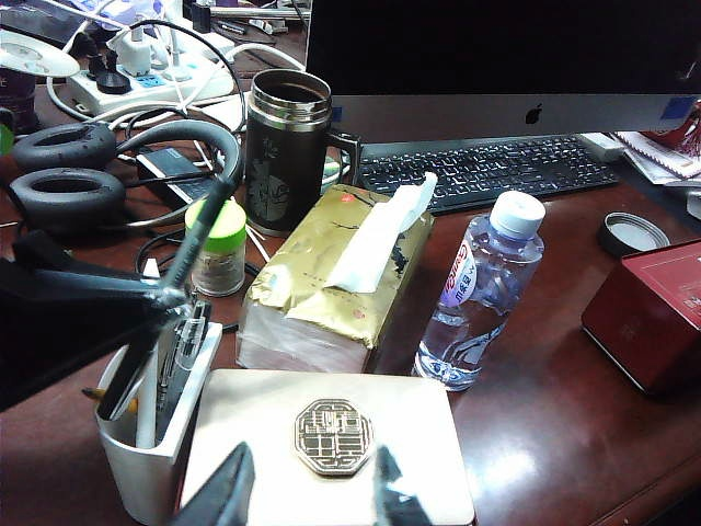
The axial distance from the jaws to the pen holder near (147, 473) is 0.104 m.
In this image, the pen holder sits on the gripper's left.
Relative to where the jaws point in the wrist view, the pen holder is 0.154 m down.
